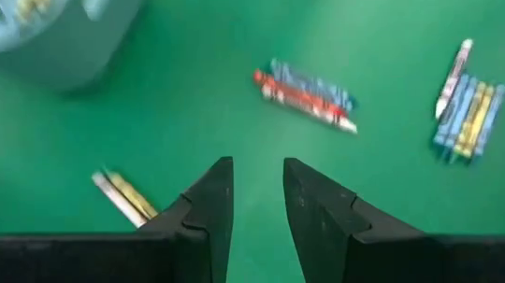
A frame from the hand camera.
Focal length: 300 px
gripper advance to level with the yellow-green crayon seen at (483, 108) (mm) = 176
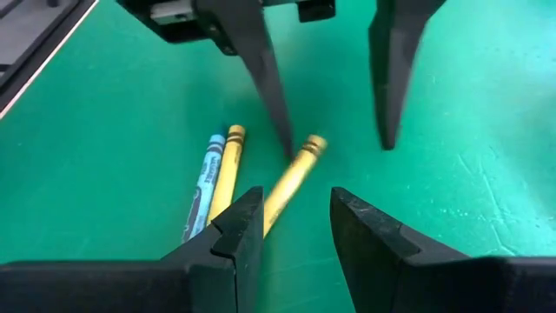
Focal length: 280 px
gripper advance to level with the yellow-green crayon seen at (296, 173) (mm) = 28
